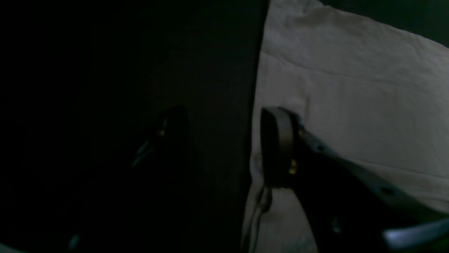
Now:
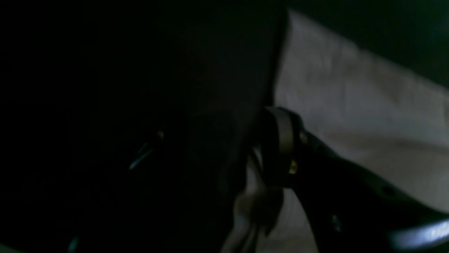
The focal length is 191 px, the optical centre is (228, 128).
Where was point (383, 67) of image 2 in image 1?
[347, 49]
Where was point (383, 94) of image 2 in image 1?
[353, 67]
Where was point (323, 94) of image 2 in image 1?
[305, 76]
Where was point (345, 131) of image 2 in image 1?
[329, 99]
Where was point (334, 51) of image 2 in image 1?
[305, 46]
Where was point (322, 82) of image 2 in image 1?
[301, 68]
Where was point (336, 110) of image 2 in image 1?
[318, 86]
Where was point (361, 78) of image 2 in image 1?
[331, 60]
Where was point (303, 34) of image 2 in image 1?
[280, 40]
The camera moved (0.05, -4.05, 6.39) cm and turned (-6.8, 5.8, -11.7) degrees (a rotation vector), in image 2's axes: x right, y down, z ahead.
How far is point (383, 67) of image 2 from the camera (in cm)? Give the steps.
Same point in image 1: (347, 49)
Lens distortion: small
Corrected for the turn = (347, 49) rotated by (6.8, -5.8, 11.7) degrees = (342, 51)
Shift in x = 342 - 383 = -41 px
Pixels from centre = 342 - 228 = 114 px
Depth = (focal length × move right - pixels from centre × move ahead) / shift = (191 × 0.05 - 114 × 6.39) / (-41) = (9.55 - 728.46) / (-41) = -718.91 / (-41) = 17.5 cm
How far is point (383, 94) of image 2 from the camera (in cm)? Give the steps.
Same point in image 1: (353, 67)
Lens distortion: small
Corrected for the turn = (353, 67) rotated by (6.8, -5.8, 11.7) degrees = (343, 70)
Shift in x = 343 - 383 = -40 px
Pixels from centre = 343 - 228 = 115 px
Depth = (focal length × move right - pixels from centre × move ahead) / shift = (191 × 0.05 - 115 × 6.39) / (-40) = (9.55 - 734.85) / (-40) = -725.3 / (-40) = 18.1 cm
